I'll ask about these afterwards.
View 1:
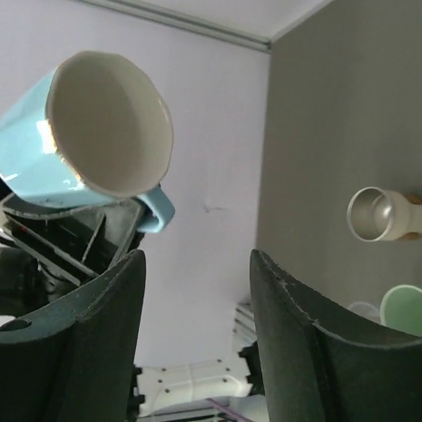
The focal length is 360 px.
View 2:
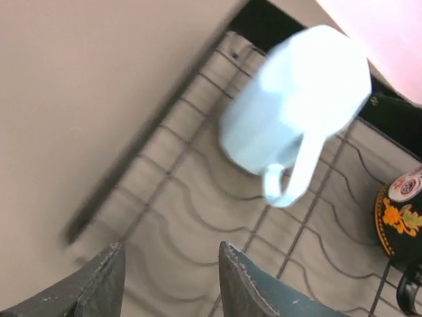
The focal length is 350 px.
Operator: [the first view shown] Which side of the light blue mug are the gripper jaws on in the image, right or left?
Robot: right
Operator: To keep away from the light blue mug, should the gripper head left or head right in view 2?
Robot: left
